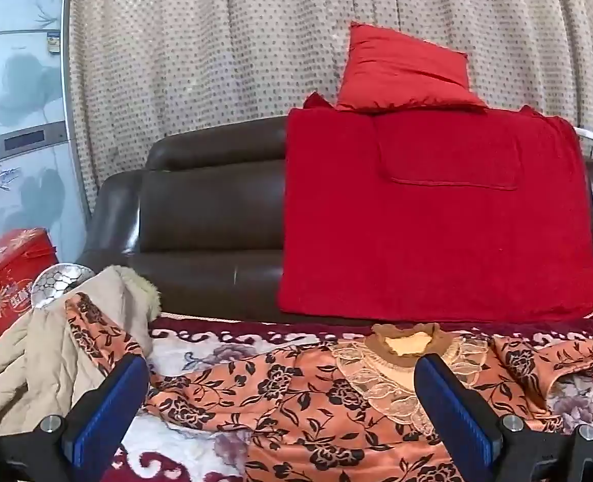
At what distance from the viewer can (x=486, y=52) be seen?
0.847m

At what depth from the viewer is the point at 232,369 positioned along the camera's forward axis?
510mm

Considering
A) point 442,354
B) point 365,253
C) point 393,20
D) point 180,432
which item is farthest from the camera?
point 393,20

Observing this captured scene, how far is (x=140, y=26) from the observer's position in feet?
2.862

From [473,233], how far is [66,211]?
1.319 m

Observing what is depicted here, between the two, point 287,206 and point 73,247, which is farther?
point 73,247

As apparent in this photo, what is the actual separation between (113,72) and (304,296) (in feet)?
3.583

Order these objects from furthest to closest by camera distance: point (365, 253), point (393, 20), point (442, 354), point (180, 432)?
point (393, 20) > point (365, 253) > point (442, 354) > point (180, 432)

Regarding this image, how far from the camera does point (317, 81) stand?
3.115ft

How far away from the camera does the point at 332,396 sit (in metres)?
0.430

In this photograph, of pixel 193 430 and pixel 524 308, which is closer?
pixel 193 430

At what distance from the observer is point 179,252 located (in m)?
0.802

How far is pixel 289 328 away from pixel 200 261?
288mm

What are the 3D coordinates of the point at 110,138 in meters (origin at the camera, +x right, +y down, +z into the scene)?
(-0.716, -0.415, 1.022)

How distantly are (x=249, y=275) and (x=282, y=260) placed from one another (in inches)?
3.30

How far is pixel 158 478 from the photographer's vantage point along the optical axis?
0.998 ft

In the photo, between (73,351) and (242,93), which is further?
(242,93)

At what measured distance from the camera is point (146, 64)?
0.930m

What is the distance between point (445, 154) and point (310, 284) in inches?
18.16

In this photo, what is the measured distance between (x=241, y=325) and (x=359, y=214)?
365 millimetres

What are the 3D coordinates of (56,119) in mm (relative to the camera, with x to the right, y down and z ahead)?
(-905, -489, 876)

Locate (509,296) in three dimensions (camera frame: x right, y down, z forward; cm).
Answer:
(50.1, 11.9, 60.2)

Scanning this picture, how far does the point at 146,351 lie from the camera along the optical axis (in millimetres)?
536
